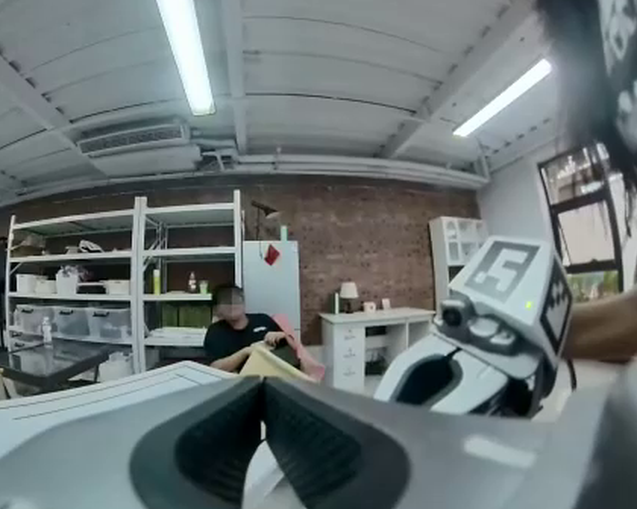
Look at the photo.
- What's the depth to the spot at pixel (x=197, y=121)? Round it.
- 214 centimetres.
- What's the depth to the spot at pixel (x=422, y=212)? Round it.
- 356 centimetres.
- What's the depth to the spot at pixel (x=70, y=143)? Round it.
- 145 centimetres.
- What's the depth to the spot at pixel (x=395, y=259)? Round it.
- 329 centimetres.
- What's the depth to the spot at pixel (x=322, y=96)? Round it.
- 219 centimetres.
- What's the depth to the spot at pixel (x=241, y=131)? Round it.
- 220 centimetres.
